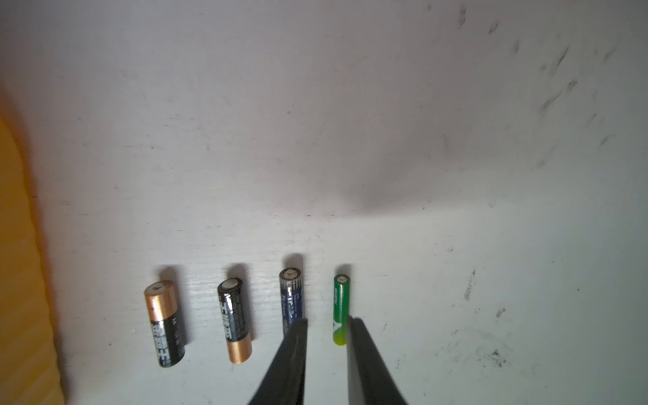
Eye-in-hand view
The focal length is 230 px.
The gap from the gripper tips to the green battery is around 1.8 inches.
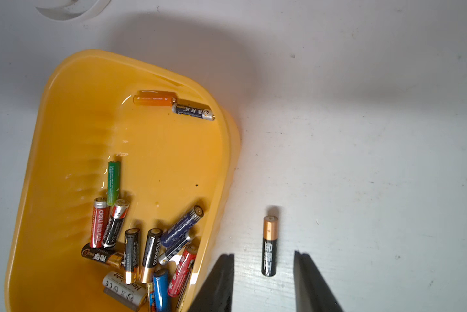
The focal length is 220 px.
The gap from the gripper tips to the single battery at (269, 247) is around 4.1 inches.
